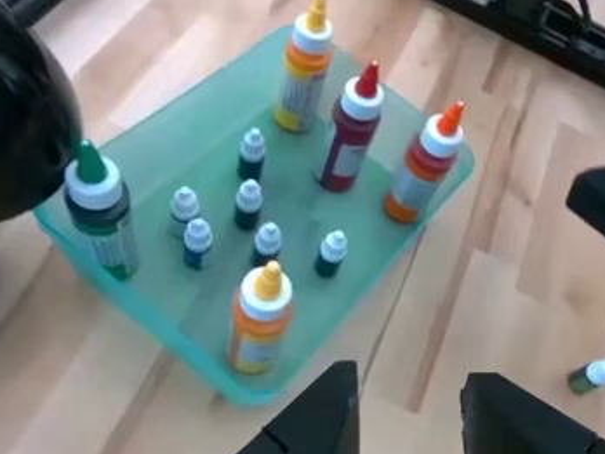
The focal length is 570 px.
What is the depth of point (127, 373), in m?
0.36
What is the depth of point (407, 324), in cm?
42.5
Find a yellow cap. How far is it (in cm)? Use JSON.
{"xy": [317, 13], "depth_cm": 38.8}
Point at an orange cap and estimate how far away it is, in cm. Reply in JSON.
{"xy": [452, 117], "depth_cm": 37.7}
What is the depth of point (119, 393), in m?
0.35
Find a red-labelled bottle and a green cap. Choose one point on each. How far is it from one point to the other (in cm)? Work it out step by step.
Red-labelled bottle: at (355, 113), depth ≈ 38.8 cm
Green cap: at (89, 160), depth ≈ 29.3 cm
Gap in the image plane ≈ 14.8 cm
Depth gap = 38.8 − 29.3 = 9.5 cm
Total distance = √(gap in the image plane² + depth gap²) = √(14.8² + 9.5²) = 17.6 cm
